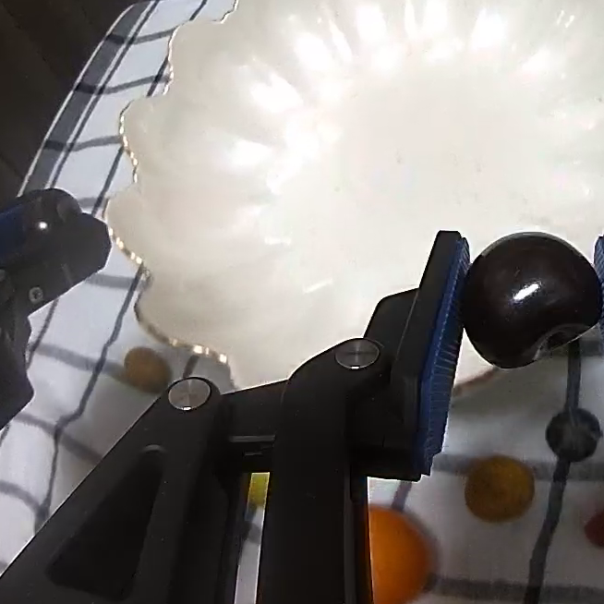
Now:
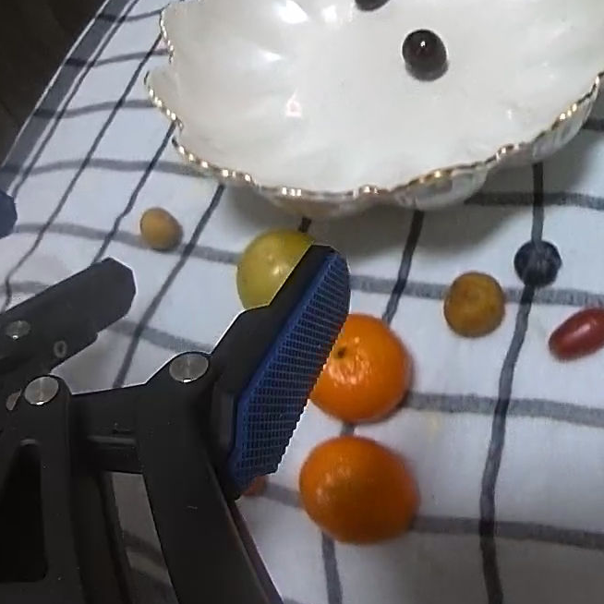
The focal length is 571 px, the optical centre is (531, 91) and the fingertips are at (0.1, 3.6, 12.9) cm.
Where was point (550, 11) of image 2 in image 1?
[583, 89]
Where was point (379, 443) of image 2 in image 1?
out of view
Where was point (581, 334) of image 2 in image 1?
out of view
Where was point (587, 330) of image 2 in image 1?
out of view
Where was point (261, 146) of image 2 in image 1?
[246, 275]
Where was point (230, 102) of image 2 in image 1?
[208, 216]
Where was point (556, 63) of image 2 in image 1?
[591, 164]
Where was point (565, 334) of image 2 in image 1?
out of view
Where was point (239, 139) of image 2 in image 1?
[220, 269]
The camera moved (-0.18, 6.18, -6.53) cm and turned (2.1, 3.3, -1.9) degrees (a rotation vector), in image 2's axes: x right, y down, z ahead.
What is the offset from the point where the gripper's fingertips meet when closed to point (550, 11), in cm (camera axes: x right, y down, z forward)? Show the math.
In image 1: (583, 89)
Lens distortion: small
Corrected for the turn = (583, 89) rotated by (-2.1, -3.3, 1.9) degrees = (550, 111)
Disparity in y = 111 - 11 = 100 px
Pixels from centre = 111 - 91 = 20 px
Depth = (focal length * move down - pixels from centre * move ahead) / disparity = (571 * 6.18 - 20 * (-6.53)) / 100 = (3528.78 - (-130.6)) / 100 = 3659.38 / 100 = 36.6 cm
Right of the camera = (x - centre x) * depth / focal length = (550 - 531) * 36.6 / 571 = 1.2 cm
Down from the camera = (y - centre y) * depth / focal length = (11 - 91) * 36.6 / 571 = -5.1 cm
Offset = (right, down, depth) - fingertips = (1.2, -5.1, 36.6) - (0.1, 3.6, 12.9) = (1.1, -8.7, 23.7) cm
Between the fingers? no
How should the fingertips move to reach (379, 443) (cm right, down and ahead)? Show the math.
In image 1: out of view, so can't triangulate
Estimated depth ≈ 17.8 cm
Right of the camera ≈ -5.7 cm
Down from the camera ≈ 13.1 cm
Offset = (right, down, depth) - fingertips = (-5.7, 13.1, 17.8) - (0.1, 3.6, 12.9) = (-5.8, 9.5, 4.9) cm
Between the fingers? no
